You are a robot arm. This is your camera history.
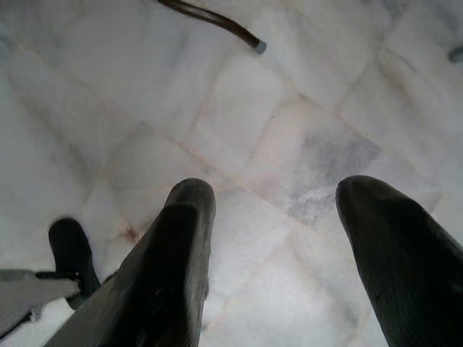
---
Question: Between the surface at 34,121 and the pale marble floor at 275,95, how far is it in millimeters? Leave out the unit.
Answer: 542

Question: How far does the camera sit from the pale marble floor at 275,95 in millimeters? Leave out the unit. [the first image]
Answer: 689

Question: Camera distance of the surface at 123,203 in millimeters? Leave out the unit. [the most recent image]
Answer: 647

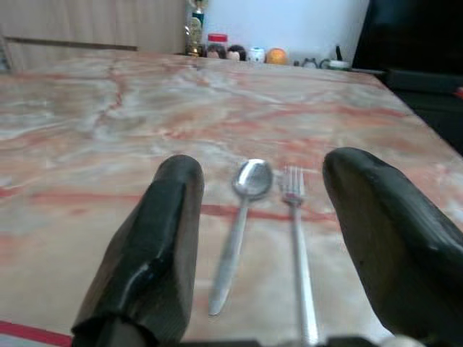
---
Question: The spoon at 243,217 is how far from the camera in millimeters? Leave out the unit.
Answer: 291

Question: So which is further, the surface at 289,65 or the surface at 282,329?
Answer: surface at 289,65

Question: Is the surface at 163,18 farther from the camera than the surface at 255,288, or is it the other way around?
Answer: surface at 163,18

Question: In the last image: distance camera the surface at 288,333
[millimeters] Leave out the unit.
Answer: 196

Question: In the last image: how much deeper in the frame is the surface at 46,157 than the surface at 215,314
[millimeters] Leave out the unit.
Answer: 164

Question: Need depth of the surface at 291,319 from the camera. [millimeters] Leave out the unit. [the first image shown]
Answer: 665

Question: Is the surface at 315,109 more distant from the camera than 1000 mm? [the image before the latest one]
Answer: no

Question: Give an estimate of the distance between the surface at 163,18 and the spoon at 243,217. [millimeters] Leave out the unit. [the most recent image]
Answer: 1206

